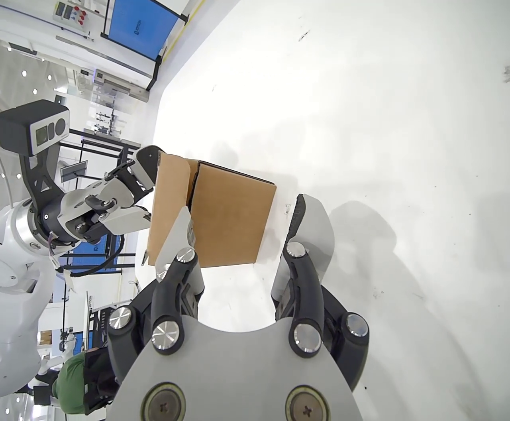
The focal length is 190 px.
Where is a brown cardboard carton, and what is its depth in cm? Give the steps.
Position in the image: (229, 205)
Opposite edges: (202, 267), (219, 166)
Size in the image = √((219 - 202)² + (267 - 166)²) = 102 px
Actual size ≈ 8.1 cm
Depth = focal length × actual size / size in the image = 190 × 8.1 / 102 = 15.1 cm
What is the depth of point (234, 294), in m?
0.210
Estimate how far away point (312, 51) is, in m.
0.165
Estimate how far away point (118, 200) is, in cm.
22.5
